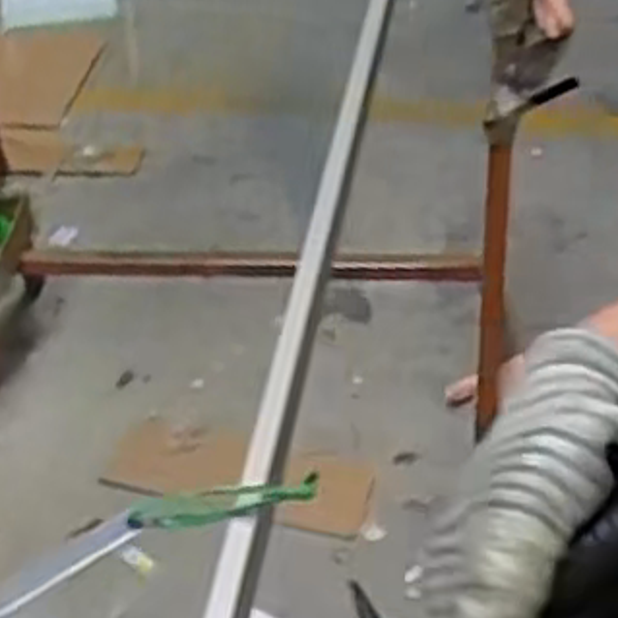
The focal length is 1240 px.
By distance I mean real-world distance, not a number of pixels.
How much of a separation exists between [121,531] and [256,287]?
1.261 meters

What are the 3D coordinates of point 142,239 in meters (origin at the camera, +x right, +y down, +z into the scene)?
(-0.312, -0.130, 2.306)

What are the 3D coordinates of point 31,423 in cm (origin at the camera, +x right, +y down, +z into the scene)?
(-44.4, 18.3, 197.9)

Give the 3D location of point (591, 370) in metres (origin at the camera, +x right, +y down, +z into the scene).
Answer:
(0.091, 0.020, 0.407)

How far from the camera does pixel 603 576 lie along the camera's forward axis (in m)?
0.390

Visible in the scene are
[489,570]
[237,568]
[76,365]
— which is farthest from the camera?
[76,365]

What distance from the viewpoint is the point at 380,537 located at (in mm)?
1776

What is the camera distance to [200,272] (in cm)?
192.5

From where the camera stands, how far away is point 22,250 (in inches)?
76.70

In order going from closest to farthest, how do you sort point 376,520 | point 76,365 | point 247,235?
point 376,520, point 76,365, point 247,235

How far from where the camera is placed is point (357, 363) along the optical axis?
202.6cm

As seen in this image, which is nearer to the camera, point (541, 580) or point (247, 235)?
point (541, 580)

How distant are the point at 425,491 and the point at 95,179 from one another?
100.1 centimetres

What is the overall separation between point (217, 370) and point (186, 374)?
0.051m

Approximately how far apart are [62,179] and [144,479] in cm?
79.8

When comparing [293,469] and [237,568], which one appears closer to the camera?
[237,568]

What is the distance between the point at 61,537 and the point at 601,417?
1542mm

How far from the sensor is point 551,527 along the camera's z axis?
0.375 meters

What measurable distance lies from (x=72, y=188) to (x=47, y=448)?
0.612m

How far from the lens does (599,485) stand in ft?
1.270

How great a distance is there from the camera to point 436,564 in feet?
1.312

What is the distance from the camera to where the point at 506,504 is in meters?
0.379

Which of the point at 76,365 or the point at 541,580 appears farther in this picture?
the point at 76,365
